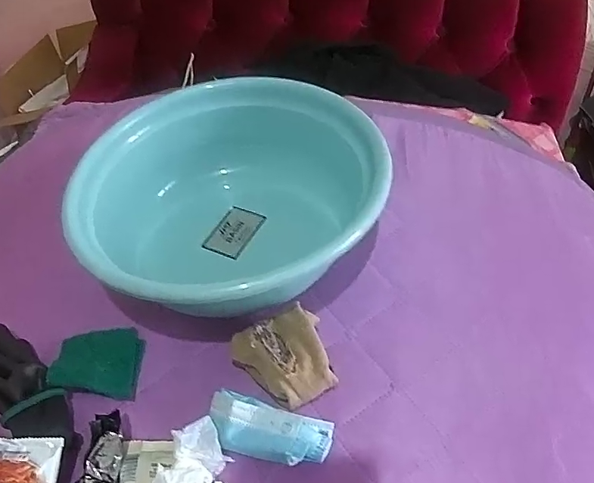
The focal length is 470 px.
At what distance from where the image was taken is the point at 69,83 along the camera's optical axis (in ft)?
3.517

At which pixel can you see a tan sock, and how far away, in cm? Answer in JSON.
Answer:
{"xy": [285, 356], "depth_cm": 32.2}

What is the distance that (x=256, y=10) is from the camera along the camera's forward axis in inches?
41.40

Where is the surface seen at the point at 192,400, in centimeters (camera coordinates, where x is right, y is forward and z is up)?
(-8.3, 34.0, -12.1)

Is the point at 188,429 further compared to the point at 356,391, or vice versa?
the point at 356,391

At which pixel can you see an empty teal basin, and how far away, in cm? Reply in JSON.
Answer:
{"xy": [225, 200], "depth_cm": 47.3}

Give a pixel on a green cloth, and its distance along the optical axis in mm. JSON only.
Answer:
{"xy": [101, 363], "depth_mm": 350}

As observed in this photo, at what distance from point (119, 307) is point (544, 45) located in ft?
3.580

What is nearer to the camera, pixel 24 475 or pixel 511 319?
pixel 24 475

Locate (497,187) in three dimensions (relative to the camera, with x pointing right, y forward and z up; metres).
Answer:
(0.215, 0.477, 0.069)

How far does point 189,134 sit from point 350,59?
22.84 inches

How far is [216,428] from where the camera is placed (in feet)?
1.010

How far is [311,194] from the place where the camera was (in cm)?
46.4

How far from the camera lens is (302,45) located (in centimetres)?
94.1

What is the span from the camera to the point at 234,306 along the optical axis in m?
0.343

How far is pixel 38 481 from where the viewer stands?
265 millimetres

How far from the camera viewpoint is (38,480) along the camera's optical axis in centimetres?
26.5

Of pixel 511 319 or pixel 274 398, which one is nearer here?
pixel 274 398

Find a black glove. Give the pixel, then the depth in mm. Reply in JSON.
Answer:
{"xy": [8, 375], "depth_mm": 322}

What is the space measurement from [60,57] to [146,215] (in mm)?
1257

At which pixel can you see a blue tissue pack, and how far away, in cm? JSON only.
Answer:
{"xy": [271, 432], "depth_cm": 28.9}

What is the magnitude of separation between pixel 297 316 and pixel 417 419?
11.8 cm
